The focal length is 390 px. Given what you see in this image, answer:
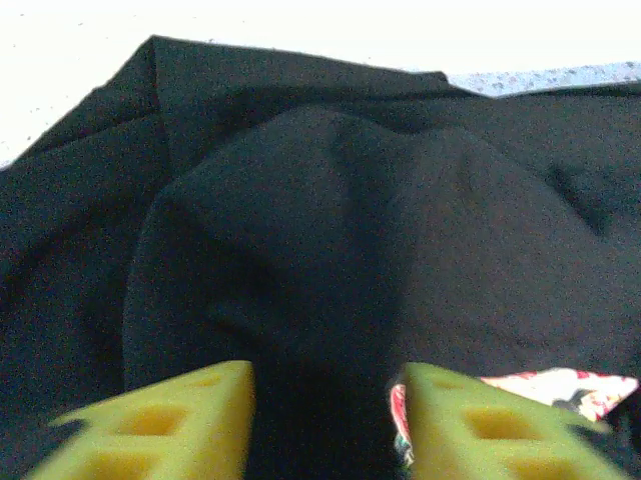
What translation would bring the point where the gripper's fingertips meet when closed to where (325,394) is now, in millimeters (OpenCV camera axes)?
(0, 15, 30)

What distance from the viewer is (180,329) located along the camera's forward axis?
0.120 metres

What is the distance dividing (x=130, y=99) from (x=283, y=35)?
8.0 cm

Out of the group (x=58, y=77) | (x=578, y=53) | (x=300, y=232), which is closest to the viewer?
(x=300, y=232)

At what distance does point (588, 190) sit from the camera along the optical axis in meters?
0.170

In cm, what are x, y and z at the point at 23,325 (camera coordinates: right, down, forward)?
(-10.3, 3.0, 13.4)

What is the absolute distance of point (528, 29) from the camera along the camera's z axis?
211 mm

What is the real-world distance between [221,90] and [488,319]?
0.441 ft

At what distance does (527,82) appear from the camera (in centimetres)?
20.6

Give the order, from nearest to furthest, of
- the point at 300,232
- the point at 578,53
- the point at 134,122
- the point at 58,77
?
the point at 300,232, the point at 134,122, the point at 58,77, the point at 578,53

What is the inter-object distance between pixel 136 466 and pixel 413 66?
20.0cm

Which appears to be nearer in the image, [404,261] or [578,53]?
[404,261]

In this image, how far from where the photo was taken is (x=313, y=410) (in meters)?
0.123

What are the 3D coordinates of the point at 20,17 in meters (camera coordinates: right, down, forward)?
(-0.135, -0.100, 0.175)

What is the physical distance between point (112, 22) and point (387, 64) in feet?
0.435

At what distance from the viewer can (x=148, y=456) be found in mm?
59

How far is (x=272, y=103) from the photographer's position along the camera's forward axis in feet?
0.527

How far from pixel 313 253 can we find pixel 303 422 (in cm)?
5.4

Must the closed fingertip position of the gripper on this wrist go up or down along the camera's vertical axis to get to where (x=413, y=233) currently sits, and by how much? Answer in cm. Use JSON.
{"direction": "up", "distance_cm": 3.6}

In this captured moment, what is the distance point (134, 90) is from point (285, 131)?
7.4 cm

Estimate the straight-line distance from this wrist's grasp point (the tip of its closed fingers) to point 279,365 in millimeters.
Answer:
33

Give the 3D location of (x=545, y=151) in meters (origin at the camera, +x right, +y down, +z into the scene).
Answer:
(0.103, -0.040, 0.177)

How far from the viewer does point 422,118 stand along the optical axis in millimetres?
167

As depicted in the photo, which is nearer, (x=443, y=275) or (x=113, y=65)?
(x=443, y=275)

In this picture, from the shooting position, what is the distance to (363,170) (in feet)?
0.453

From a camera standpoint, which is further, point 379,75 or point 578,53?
point 578,53

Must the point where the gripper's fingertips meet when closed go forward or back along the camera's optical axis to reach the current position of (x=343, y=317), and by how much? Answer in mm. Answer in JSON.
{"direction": "forward", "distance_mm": 33}
